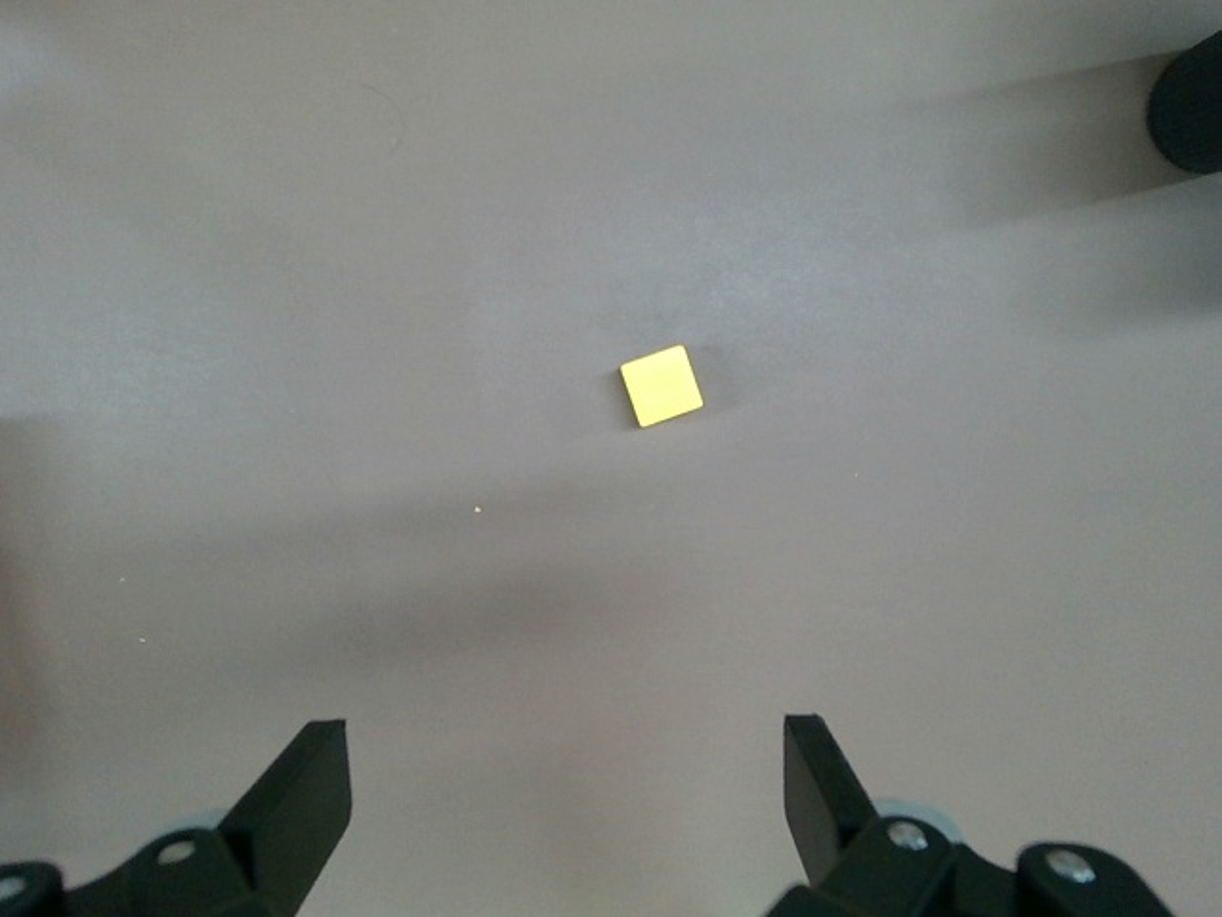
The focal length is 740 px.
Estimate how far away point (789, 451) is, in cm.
59.9
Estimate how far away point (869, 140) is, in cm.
56.6
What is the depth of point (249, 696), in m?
0.636
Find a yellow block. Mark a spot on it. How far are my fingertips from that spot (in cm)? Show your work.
Where the fingertips would meet: pixel (567, 730), depth ~ 16.4 cm
Yellow block: pixel (659, 381), depth ~ 54.9 cm
Ahead = object depth - fingertip depth = 54.9 - 16.4 = 38.5 cm
Right of the fingertips ~ 4.3 cm
Down from the fingertips ~ -11.9 cm
Total distance = sqrt(ahead**2 + right**2 + down**2) = sqrt(38.5**2 + 4.3**2 + (-11.9)**2) = 40.5 cm
